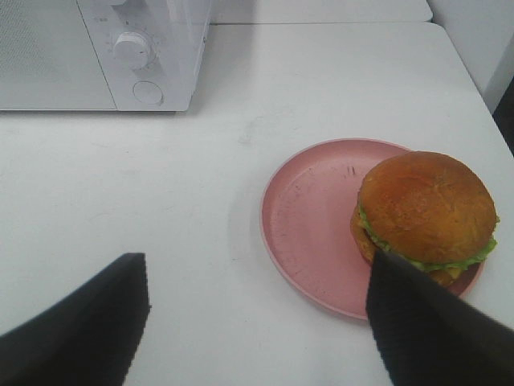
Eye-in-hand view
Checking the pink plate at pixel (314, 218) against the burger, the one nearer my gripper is the burger.
